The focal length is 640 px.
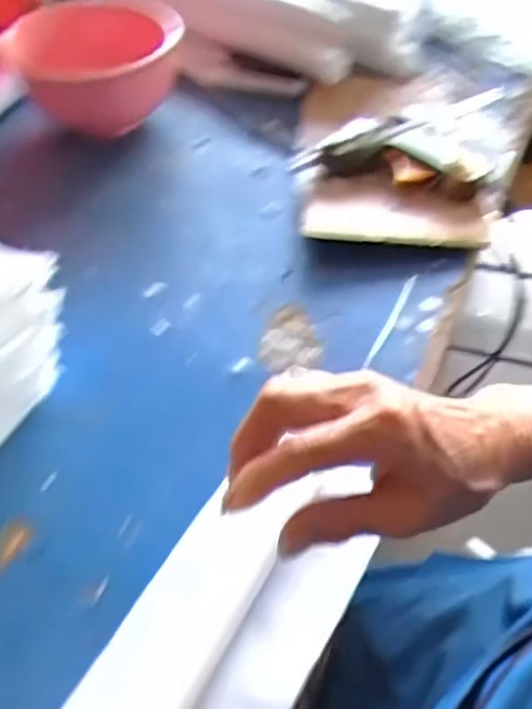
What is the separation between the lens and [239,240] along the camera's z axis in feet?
1.702

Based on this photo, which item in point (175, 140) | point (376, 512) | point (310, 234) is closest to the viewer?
point (376, 512)

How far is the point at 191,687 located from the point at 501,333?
1.132 meters

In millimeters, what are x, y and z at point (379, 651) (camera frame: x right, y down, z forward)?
(79, 207, 438)

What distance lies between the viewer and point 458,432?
0.275m

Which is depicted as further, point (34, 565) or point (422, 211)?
point (422, 211)

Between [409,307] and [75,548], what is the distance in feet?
0.881

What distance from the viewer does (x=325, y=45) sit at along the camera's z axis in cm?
63.3

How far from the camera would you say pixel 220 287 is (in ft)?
1.597

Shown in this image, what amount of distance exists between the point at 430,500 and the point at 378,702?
21.7 cm

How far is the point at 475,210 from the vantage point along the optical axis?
51.5 centimetres

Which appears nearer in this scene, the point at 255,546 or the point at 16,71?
the point at 255,546

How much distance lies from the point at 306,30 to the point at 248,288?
317 millimetres

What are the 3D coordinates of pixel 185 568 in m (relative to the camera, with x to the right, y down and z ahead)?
(-0.039, 0.105, 0.312)

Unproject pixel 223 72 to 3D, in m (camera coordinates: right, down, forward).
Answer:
(-0.042, -0.283, 0.665)

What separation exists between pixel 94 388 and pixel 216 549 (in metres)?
0.151

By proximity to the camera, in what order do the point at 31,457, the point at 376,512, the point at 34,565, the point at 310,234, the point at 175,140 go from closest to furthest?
the point at 376,512 → the point at 34,565 → the point at 31,457 → the point at 310,234 → the point at 175,140

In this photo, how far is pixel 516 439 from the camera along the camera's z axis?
286 mm

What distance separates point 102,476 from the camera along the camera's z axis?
0.378 m

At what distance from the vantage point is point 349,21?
62.7 centimetres

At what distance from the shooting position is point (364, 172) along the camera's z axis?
0.536 m

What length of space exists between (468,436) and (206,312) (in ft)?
0.778

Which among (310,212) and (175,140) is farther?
(175,140)
